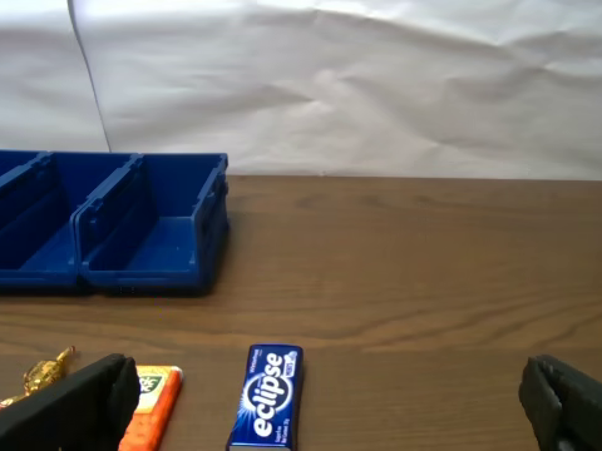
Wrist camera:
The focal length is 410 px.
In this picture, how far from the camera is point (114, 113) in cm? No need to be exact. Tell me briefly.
Maybe 59 cm.
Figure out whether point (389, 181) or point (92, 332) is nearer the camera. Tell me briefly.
Point (92, 332), by the look of it.
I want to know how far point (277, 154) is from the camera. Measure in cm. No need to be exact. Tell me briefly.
That's 61 cm.
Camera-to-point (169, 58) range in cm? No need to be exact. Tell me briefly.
Estimated at 54 cm.
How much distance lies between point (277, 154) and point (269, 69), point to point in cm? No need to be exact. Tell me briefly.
I'd say 12 cm.
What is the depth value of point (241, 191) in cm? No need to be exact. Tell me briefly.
It's 58 cm away.
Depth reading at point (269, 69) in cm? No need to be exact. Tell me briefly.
Somewhere near 55 cm.
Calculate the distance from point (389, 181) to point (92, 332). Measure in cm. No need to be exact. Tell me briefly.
Just about 43 cm.
